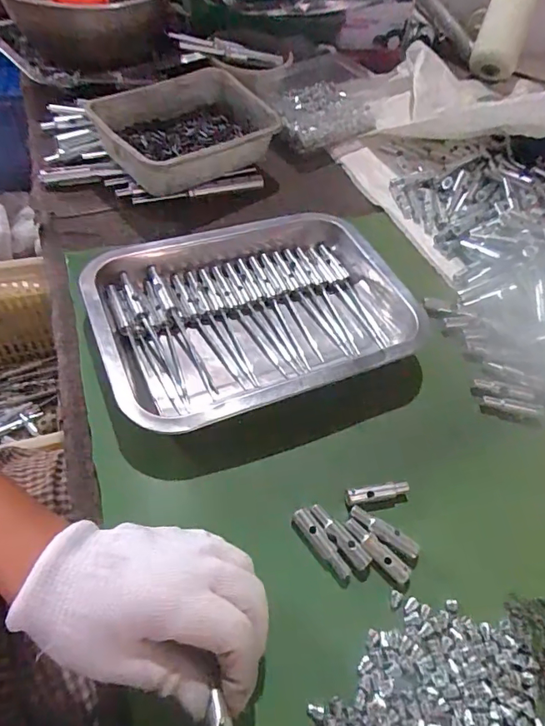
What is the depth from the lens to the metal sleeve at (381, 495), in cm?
34.3
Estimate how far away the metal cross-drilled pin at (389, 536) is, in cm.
32.7
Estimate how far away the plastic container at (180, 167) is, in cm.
51.9
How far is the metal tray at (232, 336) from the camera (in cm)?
41.0
